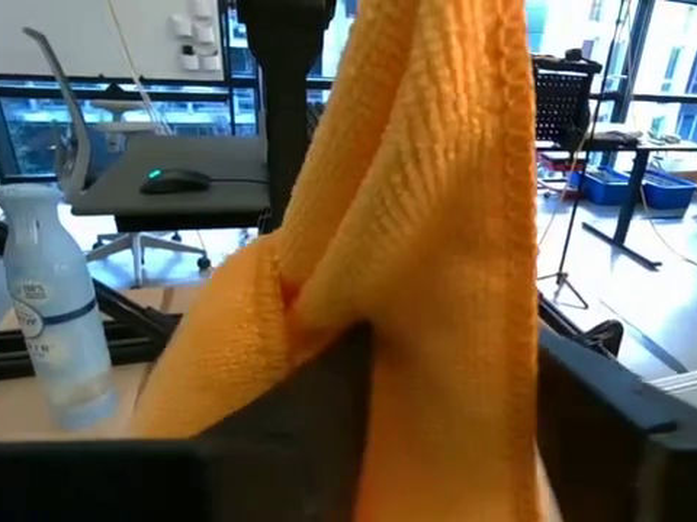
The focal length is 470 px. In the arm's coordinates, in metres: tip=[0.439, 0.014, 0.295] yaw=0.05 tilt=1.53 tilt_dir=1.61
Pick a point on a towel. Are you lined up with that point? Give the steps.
Towel: pixel (427, 218)
Spot straight below the gripper: (454, 342)
Gap right in the picture ≈ -0.009 m
Gap up in the picture ≈ -0.009 m, ignoring height (the point only appears above the landing spot because of the viewpoint)
Picture right, in the arm's axes = (cos(yaw), sin(yaw)) = (cos(0.05), sin(0.05)) = (0.999, 0.050)
Picture up, in the arm's axes = (-sin(yaw), cos(yaw)) = (-0.050, 0.999)
Move = gap right · picture right + gap up · picture up = -0.009 · (0.999, 0.050) + (-0.009) · (-0.050, 0.999) = (-0.009, -0.009) m
New position = tip + move = (0.439, 0.014) + (-0.009, -0.009) = (0.430, 0.005) m
Length of the move = √((-0.009)² + (-0.009)²) = 0.013 m
Lined up (within 0.02 m)? 0.013 < 0.02, so yes
